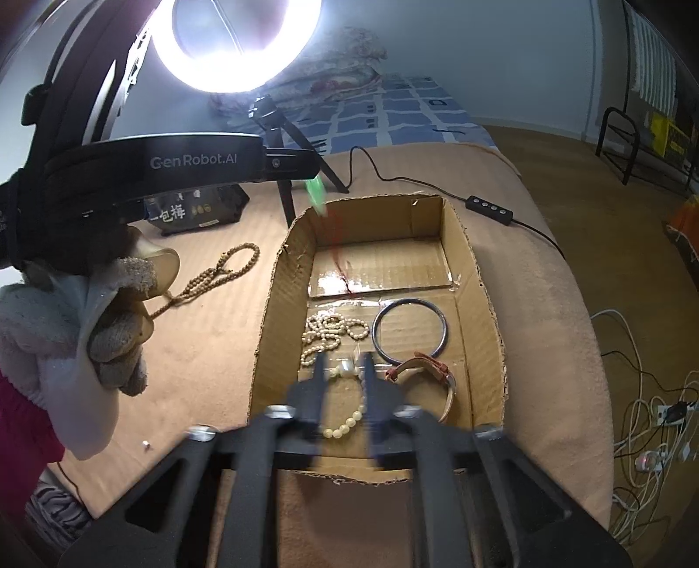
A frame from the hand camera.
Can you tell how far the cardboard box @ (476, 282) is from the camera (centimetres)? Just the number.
20.1
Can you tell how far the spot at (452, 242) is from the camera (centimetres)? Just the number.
25.7
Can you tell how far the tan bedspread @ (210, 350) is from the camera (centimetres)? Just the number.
28.4
